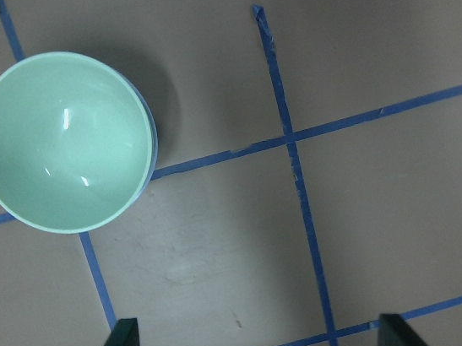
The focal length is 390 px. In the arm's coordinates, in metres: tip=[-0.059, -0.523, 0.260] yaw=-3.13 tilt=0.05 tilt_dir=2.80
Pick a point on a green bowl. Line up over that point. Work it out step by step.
Green bowl: pixel (66, 137)
Spot straight below the gripper: (226, 205)
Error right in the picture ≈ -0.159 m
Error up in the picture ≈ 0.078 m
Picture right, in the arm's axes = (cos(yaw), sin(yaw)) = (cos(-3.13), sin(-3.13)) = (-1.000, -0.012)
Picture up, in the arm's axes = (-sin(yaw), cos(yaw)) = (0.012, -1.000)
Move = error right × picture right + error up × picture up = -0.159 × (-1.000, -0.012) + 0.078 × (0.012, -1.000) = (0.160, -0.076) m
New position = tip + move = (-0.059, -0.523) + (0.160, -0.076) = (0.101, -0.599) m
Distance to move = √(0.160² + (-0.076)²) = 0.177 m
Lined up to begin with (within 0.02 m)? 0.177 ≥ 0.02, so no
